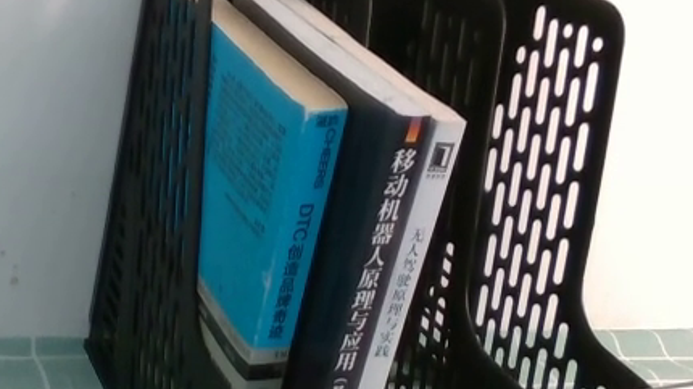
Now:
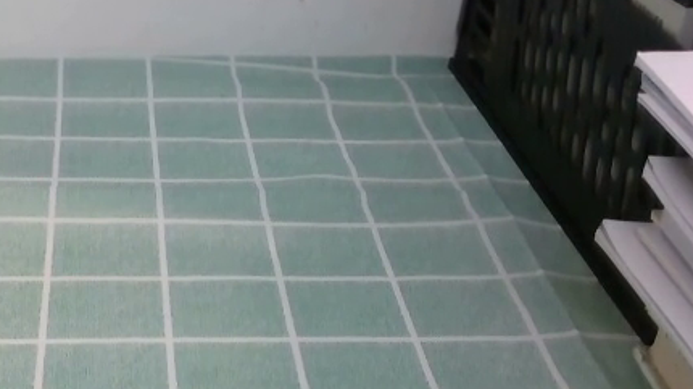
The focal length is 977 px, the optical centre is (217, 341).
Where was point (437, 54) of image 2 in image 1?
[73, 335]
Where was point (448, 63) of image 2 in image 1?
[83, 343]
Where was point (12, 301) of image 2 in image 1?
out of view
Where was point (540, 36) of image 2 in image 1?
[150, 353]
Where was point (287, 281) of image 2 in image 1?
out of view
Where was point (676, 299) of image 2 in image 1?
out of view
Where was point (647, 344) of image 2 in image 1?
out of view
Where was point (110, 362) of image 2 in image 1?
out of view
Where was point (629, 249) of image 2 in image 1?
out of view
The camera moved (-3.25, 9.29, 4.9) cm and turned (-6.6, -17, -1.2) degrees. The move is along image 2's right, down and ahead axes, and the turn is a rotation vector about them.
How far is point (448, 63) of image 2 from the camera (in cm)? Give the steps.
Same point in image 1: (83, 343)
Lens distortion: small
With the camera's turn undone = (83, 343) rotated by (6.6, 17, 1.2) degrees = (377, 229)
Disparity in y = 229 − 63 = 166 px
Pixels from centre = 229 − 341 = -112 px
Depth = (focal length × move down − pixels from centre × move ahead) ÷ disparity = (977 × 9.29 − (-112) × 4.9) ÷ 166 = (9076.33 − (-548.8)) ÷ 166 = 9625.13 ÷ 166 = 58.0 cm
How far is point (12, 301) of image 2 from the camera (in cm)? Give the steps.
Same point in image 1: out of view, so can't triangulate
Depth by eye ≈ 39.0 cm
